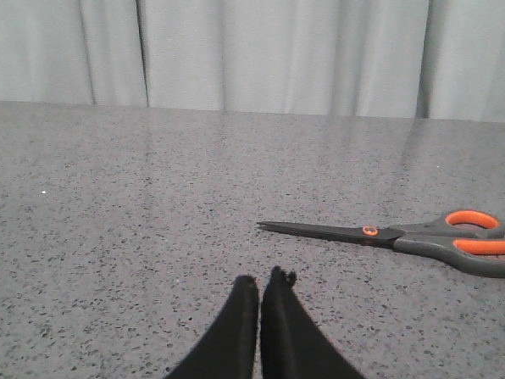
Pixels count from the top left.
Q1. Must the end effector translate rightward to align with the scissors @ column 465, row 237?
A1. yes

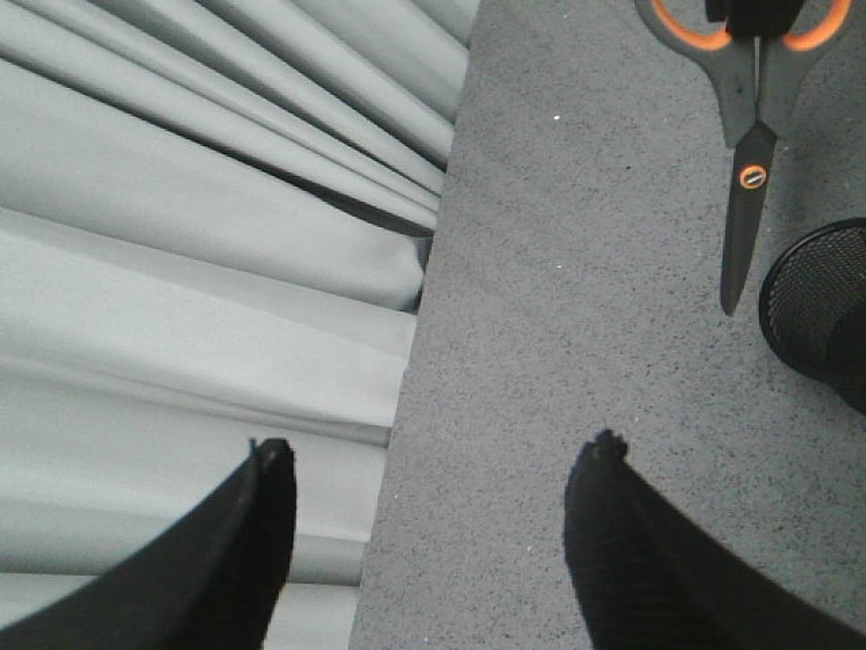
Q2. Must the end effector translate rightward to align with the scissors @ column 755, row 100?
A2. yes

